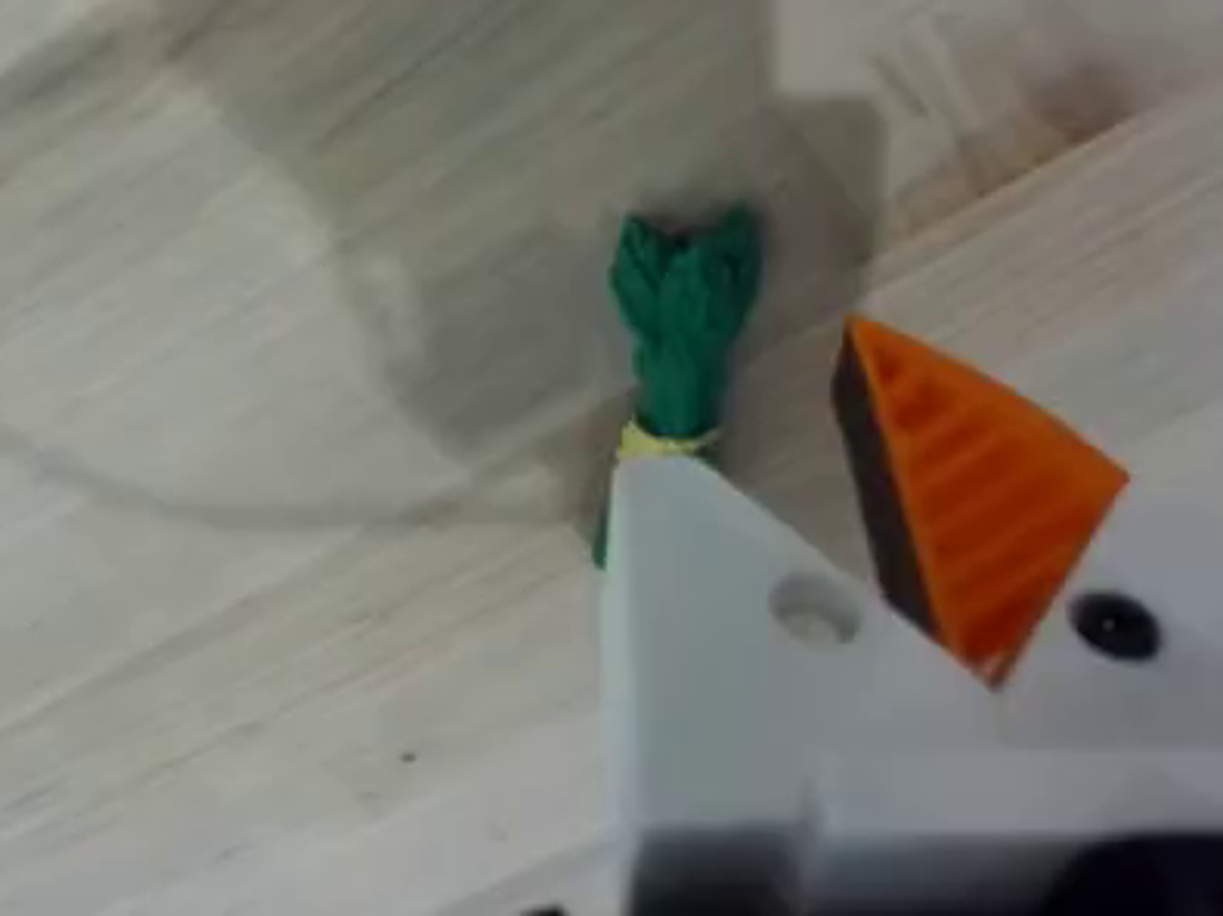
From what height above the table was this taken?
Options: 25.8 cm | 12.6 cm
25.8 cm
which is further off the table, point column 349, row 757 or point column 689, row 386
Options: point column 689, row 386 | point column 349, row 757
point column 689, row 386
